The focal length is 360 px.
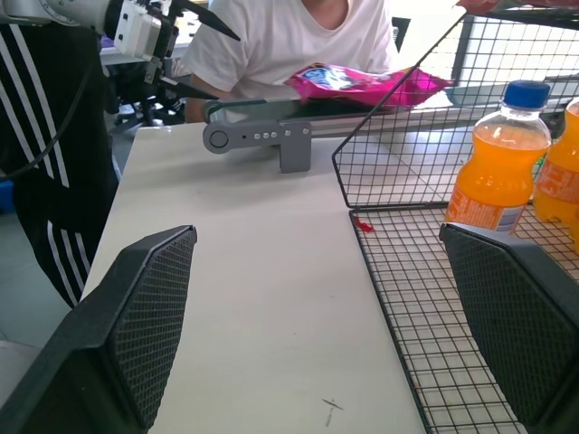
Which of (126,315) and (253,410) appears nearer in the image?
(126,315)

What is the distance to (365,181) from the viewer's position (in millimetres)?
465

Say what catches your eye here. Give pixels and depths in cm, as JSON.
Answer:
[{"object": "orange soda bottle", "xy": [496, 163], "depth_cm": 29.2}]

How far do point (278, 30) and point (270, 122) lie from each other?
1.468ft

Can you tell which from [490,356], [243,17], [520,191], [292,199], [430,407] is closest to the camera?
[490,356]

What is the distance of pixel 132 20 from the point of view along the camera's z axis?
35.5 centimetres

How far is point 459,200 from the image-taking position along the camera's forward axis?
1.087 feet

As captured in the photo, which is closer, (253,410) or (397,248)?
(253,410)

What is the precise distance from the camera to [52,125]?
66.3 cm

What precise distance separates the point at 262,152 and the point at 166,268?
1.602 ft

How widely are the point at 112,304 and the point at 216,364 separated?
216 millimetres

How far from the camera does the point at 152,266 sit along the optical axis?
71mm

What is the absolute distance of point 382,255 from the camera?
1.132ft

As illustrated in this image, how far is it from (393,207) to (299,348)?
21.3cm

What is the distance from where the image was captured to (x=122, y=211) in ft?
1.388

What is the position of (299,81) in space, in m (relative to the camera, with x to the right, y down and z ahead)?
(0.023, -0.190, 0.505)

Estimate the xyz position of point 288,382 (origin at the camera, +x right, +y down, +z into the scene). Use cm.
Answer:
(0.3, 11.4, 24.5)

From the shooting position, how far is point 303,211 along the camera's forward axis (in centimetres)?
41.1
